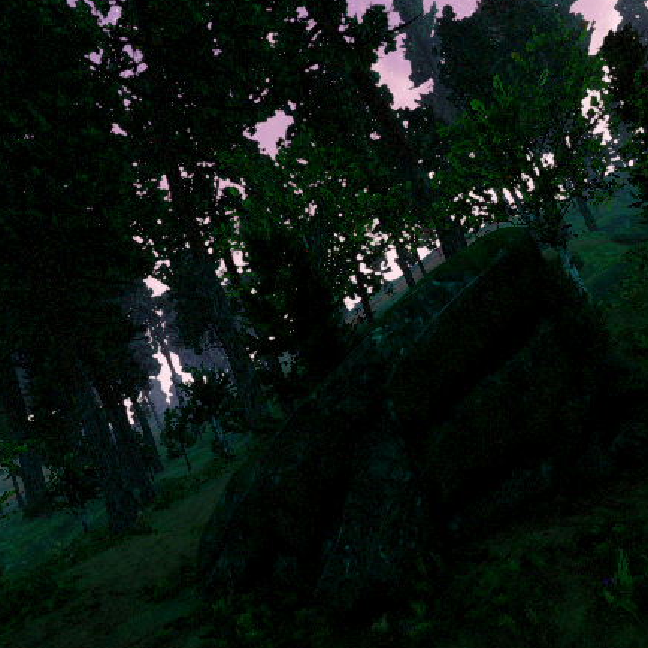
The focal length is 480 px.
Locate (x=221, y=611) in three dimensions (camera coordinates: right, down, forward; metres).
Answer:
(-1.52, 4.31, 7.02)

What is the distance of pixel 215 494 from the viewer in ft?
61.9

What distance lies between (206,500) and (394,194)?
27.1 meters

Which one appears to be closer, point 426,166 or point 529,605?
point 529,605

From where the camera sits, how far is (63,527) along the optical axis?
3646 cm

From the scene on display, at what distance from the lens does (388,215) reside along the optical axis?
39111 millimetres

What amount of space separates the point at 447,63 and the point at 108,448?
53.9 meters

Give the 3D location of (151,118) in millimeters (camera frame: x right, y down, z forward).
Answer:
(-10581, -12615, 30753)

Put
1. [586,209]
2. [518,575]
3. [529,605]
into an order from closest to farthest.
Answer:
[529,605], [518,575], [586,209]

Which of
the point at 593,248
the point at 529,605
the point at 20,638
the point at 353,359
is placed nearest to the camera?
the point at 529,605

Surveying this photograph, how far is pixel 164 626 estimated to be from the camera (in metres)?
7.47

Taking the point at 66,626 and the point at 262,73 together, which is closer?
the point at 66,626

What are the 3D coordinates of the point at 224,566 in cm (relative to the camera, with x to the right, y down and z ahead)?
(-175, 433, 838)

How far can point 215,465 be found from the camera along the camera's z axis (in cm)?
3344

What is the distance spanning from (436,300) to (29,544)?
39.5m

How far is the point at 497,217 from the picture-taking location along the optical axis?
55.6 feet

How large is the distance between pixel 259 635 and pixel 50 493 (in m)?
29.1

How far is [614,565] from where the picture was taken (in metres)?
4.61

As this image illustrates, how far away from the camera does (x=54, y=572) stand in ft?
50.3

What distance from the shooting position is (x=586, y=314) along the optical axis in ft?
27.0

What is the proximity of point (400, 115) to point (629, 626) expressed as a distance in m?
56.2

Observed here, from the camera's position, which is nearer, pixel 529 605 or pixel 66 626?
pixel 529 605

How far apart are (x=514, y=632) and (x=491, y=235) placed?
6.71 m
